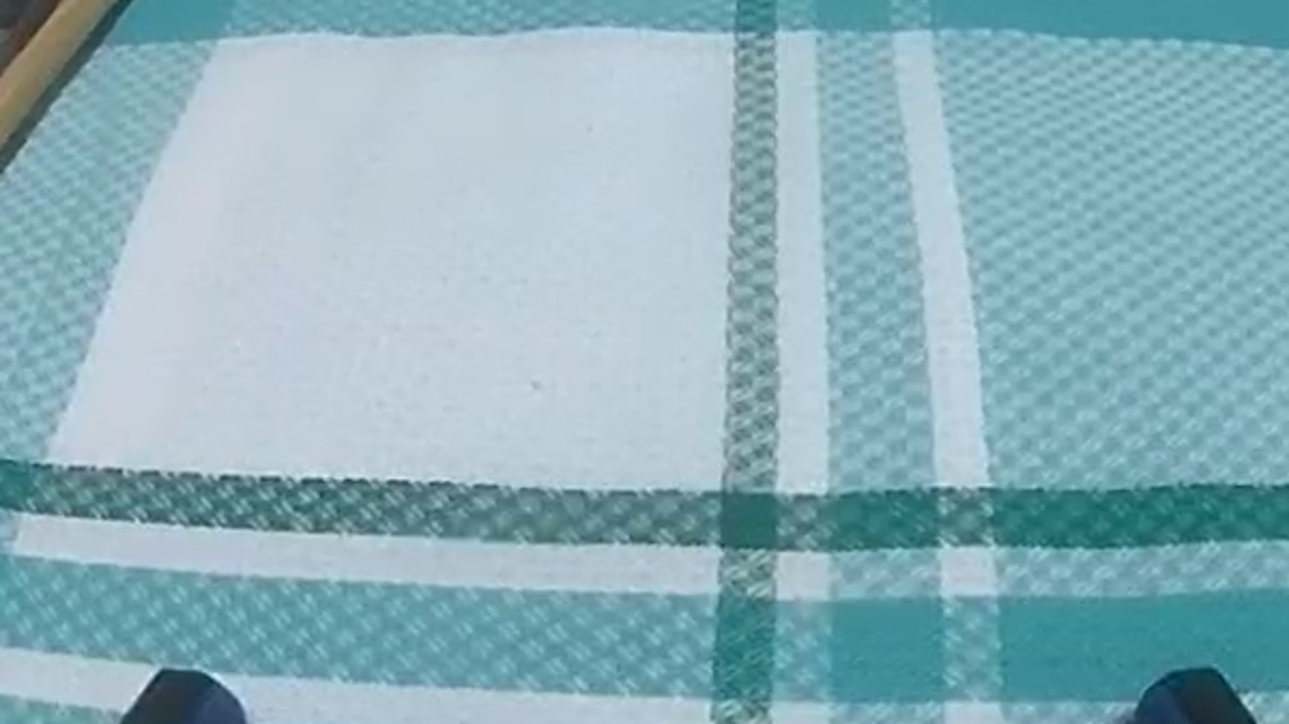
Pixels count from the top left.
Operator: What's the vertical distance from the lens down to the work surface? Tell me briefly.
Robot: The camera is at 4.5 inches.
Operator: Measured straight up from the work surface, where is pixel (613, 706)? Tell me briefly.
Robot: It's 0.0 inches up.
